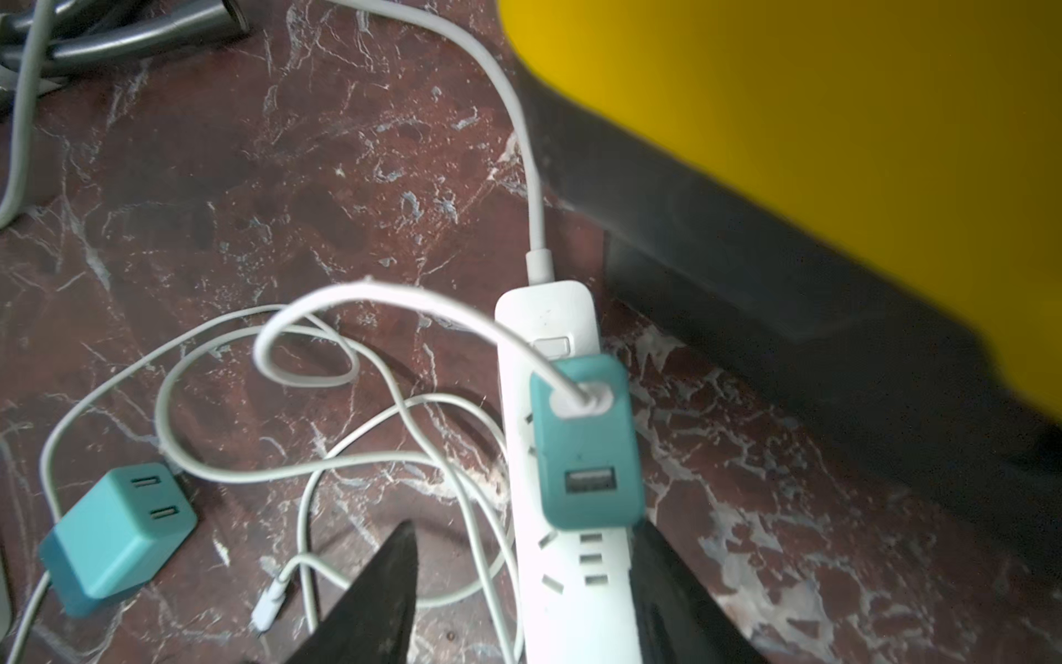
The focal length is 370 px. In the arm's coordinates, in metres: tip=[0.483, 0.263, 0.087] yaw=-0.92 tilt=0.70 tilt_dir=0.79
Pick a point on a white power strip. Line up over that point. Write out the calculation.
White power strip: at (566, 574)
Going straight down, the gripper lands at: (537, 503)
Error right in the image ~ 0.011 m
Error up in the image ~ -0.022 m
Image right, in the arm's axes = (cos(yaw), sin(yaw)) = (cos(-0.92), sin(-0.92)) = (0.606, -0.796)
Image up, in the arm's axes = (-sin(yaw), cos(yaw)) = (0.796, 0.606)
Move = error right * image right + error up * image up = 0.011 * (0.606, -0.796) + (-0.022) * (0.796, 0.606) = (-0.011, -0.022) m
Goal = tip + move = (0.483, 0.263) + (-0.011, -0.022) = (0.472, 0.241) m
Distance to move = sqrt((-0.011)**2 + (-0.022)**2) = 0.025 m
Lined up before moving (within 0.02 m)? 0.025 >= 0.02, so no
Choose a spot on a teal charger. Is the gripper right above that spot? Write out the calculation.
Teal charger: at (587, 449)
Going straight down, the gripper lands at: (537, 503)
Error right in the image ~ 0.016 m
Error up in the image ~ 0.021 m
Image right, in the arm's axes = (cos(yaw), sin(yaw)) = (cos(-0.92), sin(-0.92)) = (0.606, -0.796)
Image up, in the arm's axes = (-sin(yaw), cos(yaw)) = (0.796, 0.606)
Move = error right * image right + error up * image up = 0.016 * (0.606, -0.796) + 0.021 * (0.796, 0.606) = (0.026, 0.000) m
Goal = tip + move = (0.483, 0.263) + (0.026, 0.000) = (0.509, 0.263) m
Distance to move = sqrt(0.026**2 + 0.000**2) = 0.026 m
Lined up (within 0.02 m)? 0.026 >= 0.02, so no
